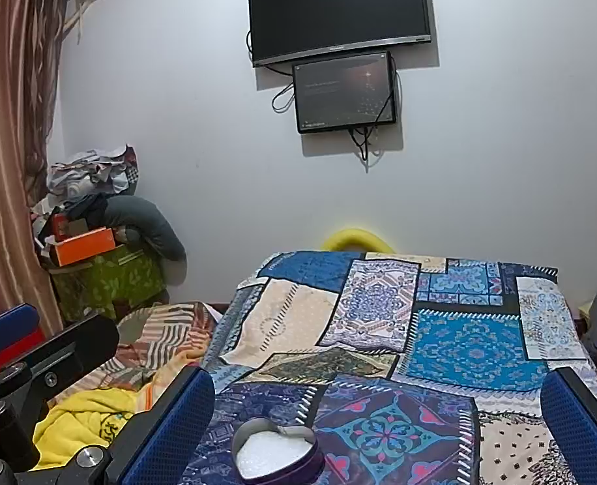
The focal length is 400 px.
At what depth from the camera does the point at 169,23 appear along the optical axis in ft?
5.67

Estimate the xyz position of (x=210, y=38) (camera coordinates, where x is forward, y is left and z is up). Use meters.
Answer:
(1.679, 0.445, 0.937)

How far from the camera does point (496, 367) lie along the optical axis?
0.60 m

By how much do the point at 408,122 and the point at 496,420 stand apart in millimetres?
1306

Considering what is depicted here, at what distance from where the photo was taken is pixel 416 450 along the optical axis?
37.9cm

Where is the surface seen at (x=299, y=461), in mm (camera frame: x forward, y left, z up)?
(370, 7, -222)

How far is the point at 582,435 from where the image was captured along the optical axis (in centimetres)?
7.3

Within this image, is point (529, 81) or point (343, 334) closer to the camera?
point (343, 334)

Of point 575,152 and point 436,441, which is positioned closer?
point 436,441

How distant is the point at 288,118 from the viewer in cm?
165.4

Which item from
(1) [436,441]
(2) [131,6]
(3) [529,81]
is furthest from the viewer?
(2) [131,6]

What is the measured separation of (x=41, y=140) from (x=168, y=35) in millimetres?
969

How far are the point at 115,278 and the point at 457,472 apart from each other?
66.07 inches

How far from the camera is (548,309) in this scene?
28.30 inches

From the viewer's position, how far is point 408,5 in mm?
1307

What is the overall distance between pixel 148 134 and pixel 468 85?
1507 millimetres

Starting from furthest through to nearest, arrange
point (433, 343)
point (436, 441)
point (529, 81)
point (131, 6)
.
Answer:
point (131, 6), point (529, 81), point (433, 343), point (436, 441)

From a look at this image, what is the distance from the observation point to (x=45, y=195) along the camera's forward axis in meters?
1.99

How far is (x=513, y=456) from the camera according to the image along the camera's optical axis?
0.33 meters

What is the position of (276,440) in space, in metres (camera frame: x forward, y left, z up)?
(0.421, 0.033, -0.223)

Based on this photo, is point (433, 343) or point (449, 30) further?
point (449, 30)

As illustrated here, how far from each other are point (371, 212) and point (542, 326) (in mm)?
1016

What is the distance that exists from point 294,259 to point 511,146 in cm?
98.6
